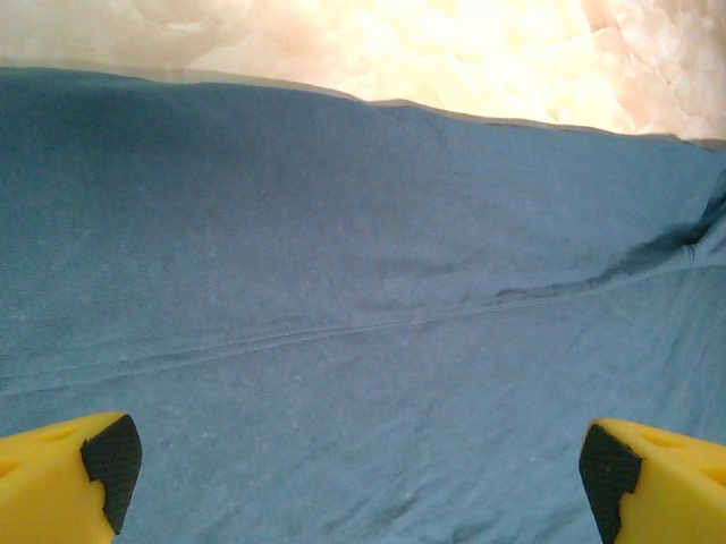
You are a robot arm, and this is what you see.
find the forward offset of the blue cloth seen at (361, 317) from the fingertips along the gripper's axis 0.121 m
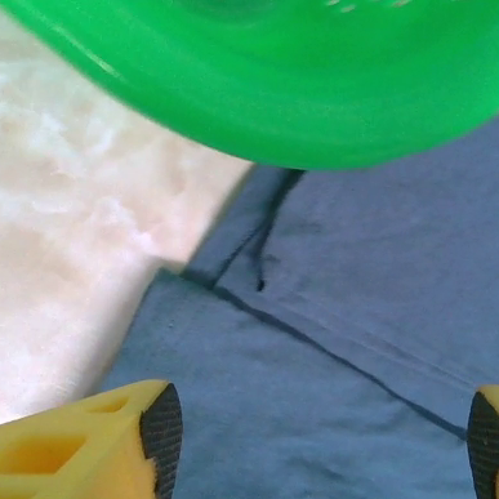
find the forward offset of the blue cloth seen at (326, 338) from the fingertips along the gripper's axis 0.099 m
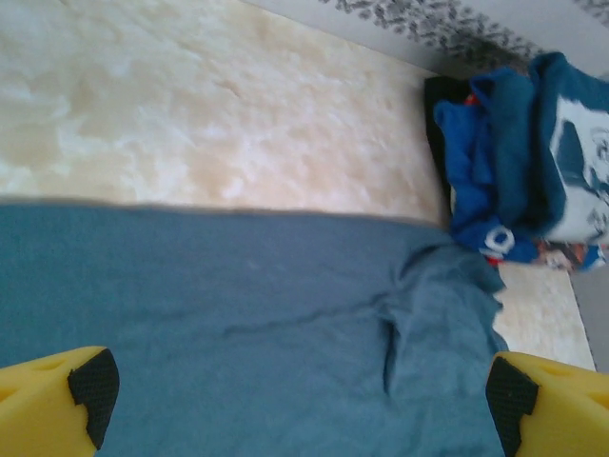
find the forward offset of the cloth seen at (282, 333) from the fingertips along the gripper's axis 0.185 m
